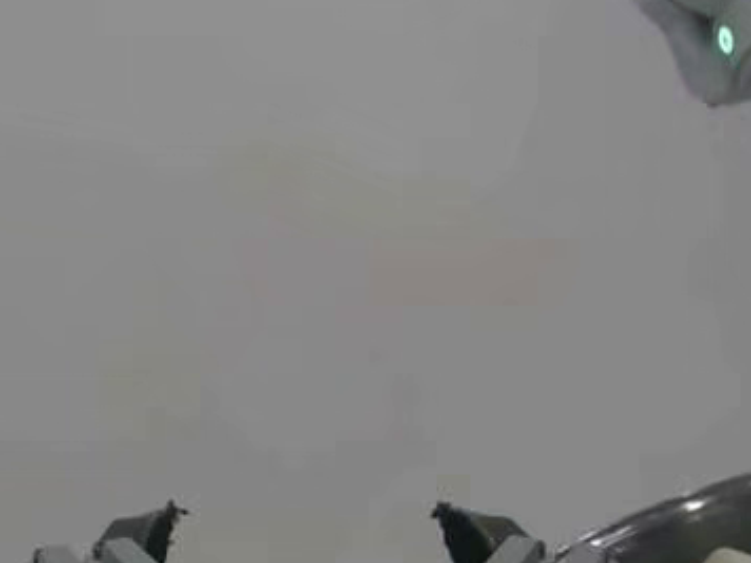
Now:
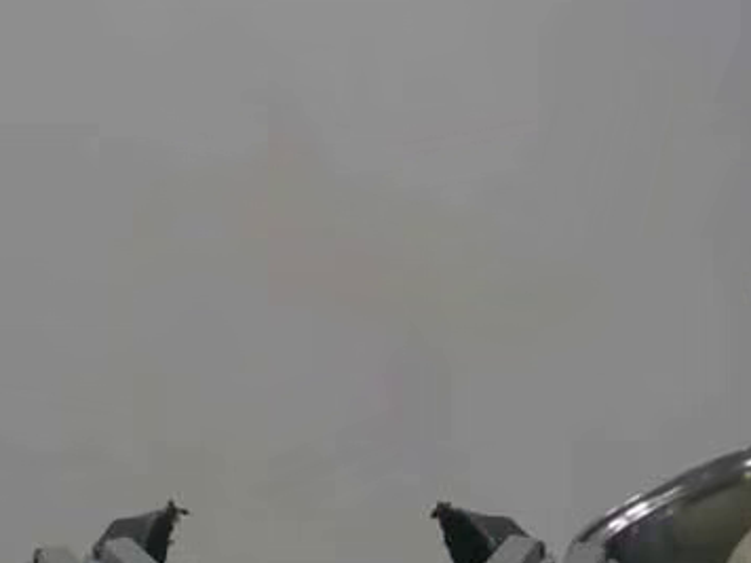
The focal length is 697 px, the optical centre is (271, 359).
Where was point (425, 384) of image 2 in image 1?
[393, 413]
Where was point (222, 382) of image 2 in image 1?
[195, 403]
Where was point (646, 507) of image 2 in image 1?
[599, 544]
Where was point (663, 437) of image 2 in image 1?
[621, 474]
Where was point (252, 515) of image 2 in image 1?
[218, 536]
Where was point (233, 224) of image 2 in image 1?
[212, 248]
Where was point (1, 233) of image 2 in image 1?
out of view
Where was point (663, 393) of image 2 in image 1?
[622, 431]
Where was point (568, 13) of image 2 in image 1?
[545, 61]
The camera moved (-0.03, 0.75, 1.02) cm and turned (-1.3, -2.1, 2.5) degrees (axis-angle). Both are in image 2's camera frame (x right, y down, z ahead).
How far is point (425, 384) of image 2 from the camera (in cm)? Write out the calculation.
Same point in image 1: (393, 413)
Lens distortion: small
Without the rotation = (393, 413) rotated by (1.3, 2.1, -2.5) degrees = (421, 391)
Disparity in y = 391 - 384 = 7 px, too small to triangulate
Estimated depth ≈ 61.8 cm
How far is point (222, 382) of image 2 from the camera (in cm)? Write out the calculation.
Same point in image 1: (195, 403)
Lens distortion: small
Without the rotation = (195, 403) rotated by (1.3, 2.1, -2.5) degrees = (222, 390)
Disparity in y = 390 - 382 = 8 px, too small to triangulate
Estimated depth ≈ 60.4 cm
